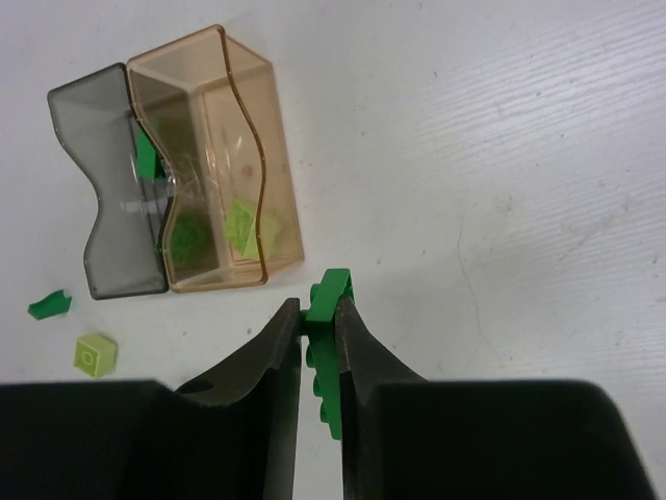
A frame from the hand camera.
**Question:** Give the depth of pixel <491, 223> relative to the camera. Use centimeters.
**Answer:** 26.4 cm

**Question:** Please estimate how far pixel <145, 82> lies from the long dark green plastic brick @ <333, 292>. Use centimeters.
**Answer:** 23.0 cm

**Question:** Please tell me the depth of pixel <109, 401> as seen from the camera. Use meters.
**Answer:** 0.033 m

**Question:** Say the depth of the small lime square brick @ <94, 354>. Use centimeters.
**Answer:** 38.8 cm

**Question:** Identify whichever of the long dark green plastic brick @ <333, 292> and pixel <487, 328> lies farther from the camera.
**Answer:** Pixel <487, 328>

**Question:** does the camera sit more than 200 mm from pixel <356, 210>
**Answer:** Yes

